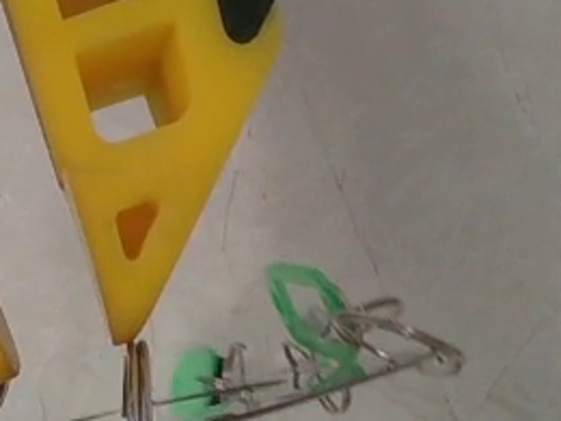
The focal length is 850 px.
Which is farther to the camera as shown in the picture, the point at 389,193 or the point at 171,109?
the point at 389,193

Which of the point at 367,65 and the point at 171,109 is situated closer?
the point at 171,109

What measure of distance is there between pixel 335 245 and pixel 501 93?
9.1 centimetres

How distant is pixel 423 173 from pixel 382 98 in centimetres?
3.3

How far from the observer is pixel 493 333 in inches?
13.19

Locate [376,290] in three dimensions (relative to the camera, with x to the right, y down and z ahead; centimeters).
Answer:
(3.4, 3.0, 32.9)

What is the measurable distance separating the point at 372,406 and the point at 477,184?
9.4 cm

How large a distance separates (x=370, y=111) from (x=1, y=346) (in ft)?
0.870

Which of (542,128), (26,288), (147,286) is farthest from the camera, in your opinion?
(542,128)

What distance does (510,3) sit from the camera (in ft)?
1.174

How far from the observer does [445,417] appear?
0.326 m

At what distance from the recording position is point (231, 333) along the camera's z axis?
1.034 ft

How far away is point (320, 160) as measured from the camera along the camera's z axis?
332 millimetres

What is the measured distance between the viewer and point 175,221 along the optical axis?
88 mm

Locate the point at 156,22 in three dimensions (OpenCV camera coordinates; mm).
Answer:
(-12, -18, 81)

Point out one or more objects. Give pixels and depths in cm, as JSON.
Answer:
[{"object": "light key", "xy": [193, 378], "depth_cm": 31.0}]

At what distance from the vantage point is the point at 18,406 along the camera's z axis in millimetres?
295

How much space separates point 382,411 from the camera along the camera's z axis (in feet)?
1.057
